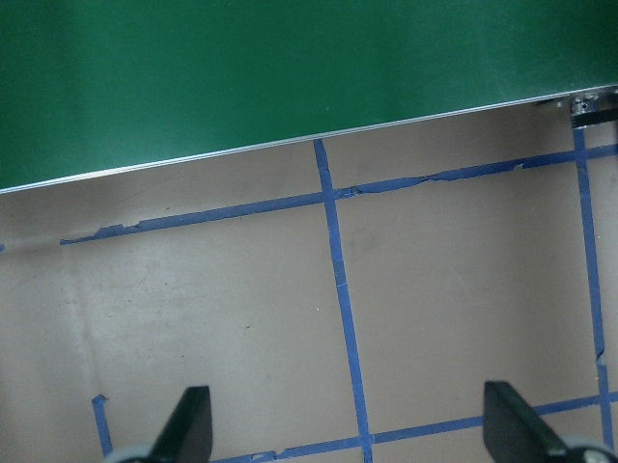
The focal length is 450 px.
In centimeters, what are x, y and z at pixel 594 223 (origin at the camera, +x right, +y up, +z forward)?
(27.1, 0.8, 42.8)

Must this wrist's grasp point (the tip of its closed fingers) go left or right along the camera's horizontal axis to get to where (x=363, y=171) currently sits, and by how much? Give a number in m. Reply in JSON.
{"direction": "right", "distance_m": 0.037}

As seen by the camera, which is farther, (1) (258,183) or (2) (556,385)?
(2) (556,385)

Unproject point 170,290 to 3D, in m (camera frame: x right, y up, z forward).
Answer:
(-0.132, -0.056, 0.424)

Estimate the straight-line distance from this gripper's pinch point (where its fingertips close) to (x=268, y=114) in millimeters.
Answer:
234

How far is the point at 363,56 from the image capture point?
1.102 feet

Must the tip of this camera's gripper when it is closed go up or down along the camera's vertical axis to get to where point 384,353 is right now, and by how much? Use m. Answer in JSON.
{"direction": "down", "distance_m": 0.061}

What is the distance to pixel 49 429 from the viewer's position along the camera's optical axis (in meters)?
0.43

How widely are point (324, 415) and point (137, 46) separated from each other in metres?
0.36

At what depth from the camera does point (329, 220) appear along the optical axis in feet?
1.38

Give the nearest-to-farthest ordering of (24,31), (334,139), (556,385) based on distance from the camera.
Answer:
(24,31)
(334,139)
(556,385)

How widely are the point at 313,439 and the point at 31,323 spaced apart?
0.29 m

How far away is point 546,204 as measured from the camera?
42.5cm

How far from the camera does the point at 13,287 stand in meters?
0.42

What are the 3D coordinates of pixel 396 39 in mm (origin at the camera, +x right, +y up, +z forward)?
(64, 144, 335)

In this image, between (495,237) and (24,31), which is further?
(495,237)

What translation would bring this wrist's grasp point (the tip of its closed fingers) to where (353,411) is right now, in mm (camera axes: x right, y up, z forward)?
(30, -119, 280)

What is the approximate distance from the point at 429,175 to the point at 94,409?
0.39m

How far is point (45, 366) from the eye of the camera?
428 millimetres

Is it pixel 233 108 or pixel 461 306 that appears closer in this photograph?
pixel 233 108

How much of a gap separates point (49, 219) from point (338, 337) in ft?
0.95

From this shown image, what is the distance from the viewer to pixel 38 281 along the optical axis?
0.42 metres

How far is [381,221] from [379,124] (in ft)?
0.36

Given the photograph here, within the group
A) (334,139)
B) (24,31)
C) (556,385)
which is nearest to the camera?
(24,31)

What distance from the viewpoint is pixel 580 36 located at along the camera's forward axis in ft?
1.10

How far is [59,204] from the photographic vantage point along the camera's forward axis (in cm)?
41.3

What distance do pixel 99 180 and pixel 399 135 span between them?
0.28 metres
